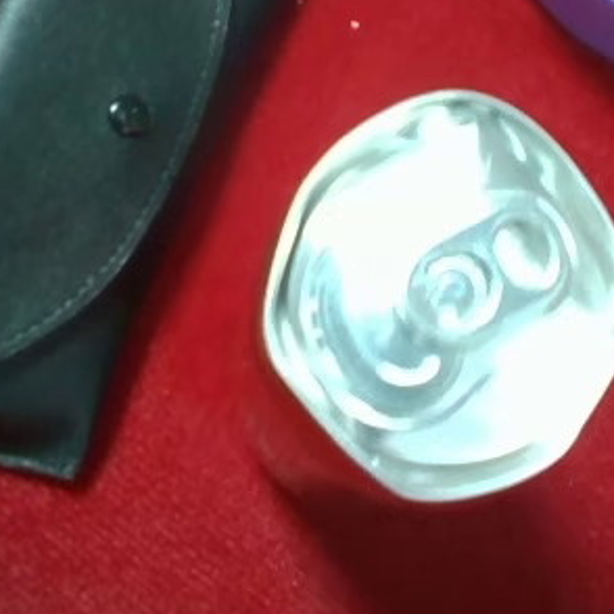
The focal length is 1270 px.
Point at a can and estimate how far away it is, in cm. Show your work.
Location: (445, 333)
Opposite edges: (424, 501), (475, 93)
Size in pixels = sqrt((475 - 424)^2 + (501 - 93)^2) = 411 px
Actual size ≈ 5.9 cm
Distance = focal length * actual size / size in pixels = 1270 * 5.9 / 411 = 18.2 cm
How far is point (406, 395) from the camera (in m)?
0.17
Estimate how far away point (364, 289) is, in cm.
17.7
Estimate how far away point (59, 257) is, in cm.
29.5
